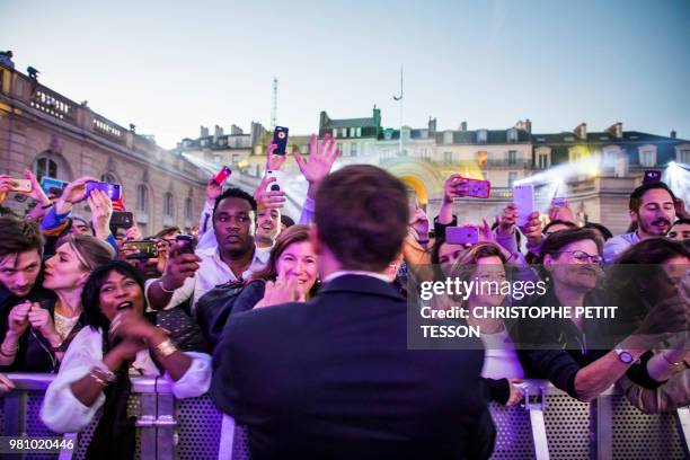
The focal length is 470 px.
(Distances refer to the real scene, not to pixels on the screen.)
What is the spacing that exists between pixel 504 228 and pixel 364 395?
376 centimetres

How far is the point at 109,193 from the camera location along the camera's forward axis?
185 inches

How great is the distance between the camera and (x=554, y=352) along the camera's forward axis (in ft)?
8.13

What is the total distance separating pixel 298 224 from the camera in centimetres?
303

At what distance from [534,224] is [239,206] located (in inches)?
126

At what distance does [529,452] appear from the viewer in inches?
99.3

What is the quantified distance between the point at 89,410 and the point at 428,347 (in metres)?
1.68

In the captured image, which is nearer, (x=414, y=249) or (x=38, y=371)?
(x=38, y=371)

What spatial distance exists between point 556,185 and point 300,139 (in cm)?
4312

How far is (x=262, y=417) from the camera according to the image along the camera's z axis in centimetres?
146

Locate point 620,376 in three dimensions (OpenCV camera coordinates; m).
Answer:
(1.35, 0.71, 2.29)

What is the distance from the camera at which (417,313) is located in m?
1.88

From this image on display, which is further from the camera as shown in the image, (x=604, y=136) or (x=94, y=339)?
(x=604, y=136)

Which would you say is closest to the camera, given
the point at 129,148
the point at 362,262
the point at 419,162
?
the point at 362,262

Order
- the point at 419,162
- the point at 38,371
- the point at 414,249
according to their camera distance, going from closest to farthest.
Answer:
the point at 38,371 < the point at 414,249 < the point at 419,162

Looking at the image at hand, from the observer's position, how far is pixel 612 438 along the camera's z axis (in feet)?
8.29

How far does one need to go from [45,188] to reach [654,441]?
6491 millimetres

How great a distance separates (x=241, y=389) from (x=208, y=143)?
264 feet

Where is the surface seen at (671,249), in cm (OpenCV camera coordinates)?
(184, 11, 265)

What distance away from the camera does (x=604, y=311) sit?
2688 mm

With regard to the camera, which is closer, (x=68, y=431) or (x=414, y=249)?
(x=68, y=431)

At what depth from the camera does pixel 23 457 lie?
2.48m

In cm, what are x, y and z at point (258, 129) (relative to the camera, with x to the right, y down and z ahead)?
(-1347, -1576, 7338)
